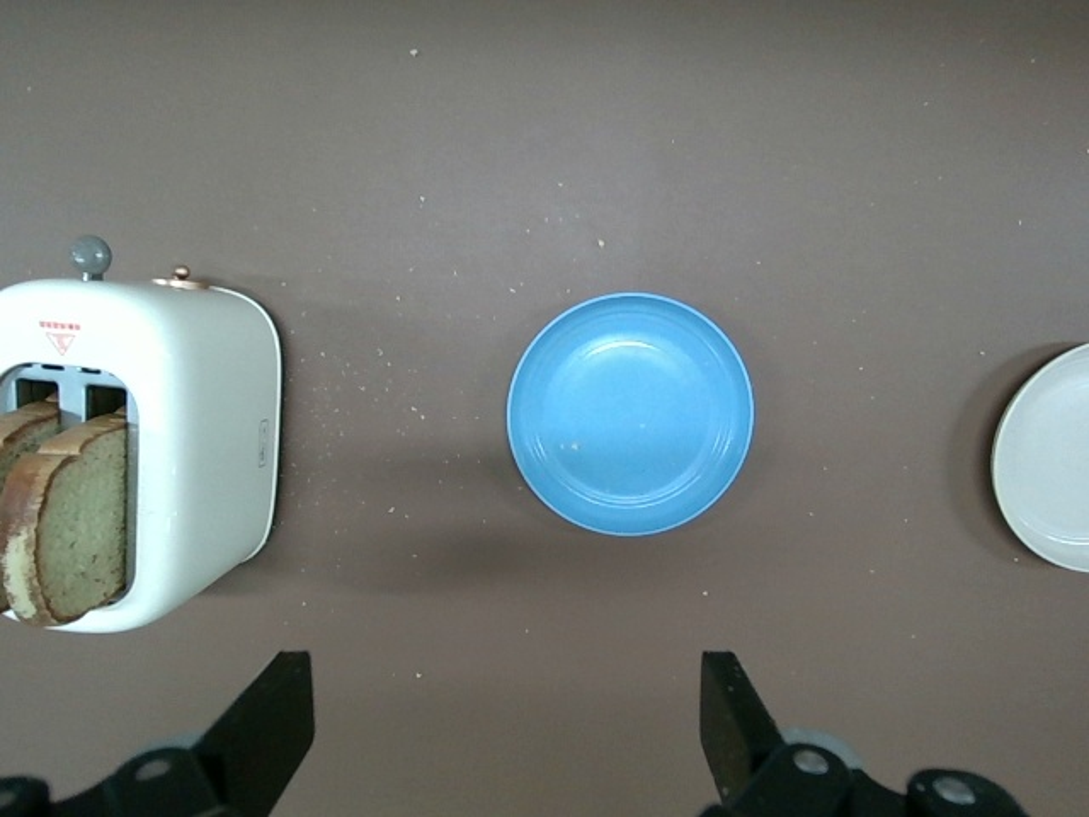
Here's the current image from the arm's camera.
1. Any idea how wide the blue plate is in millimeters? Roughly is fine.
199 millimeters.
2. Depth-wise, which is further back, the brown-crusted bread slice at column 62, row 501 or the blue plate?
The blue plate.
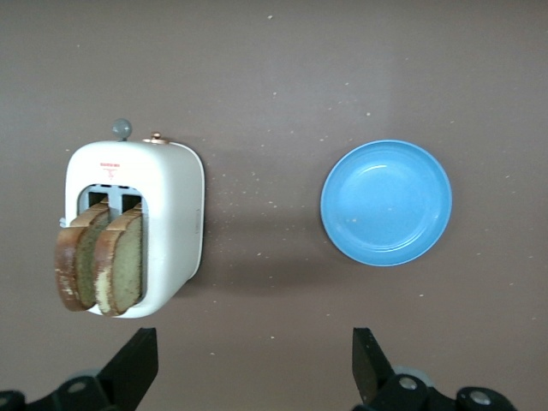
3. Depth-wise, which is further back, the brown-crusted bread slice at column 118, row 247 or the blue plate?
The blue plate.
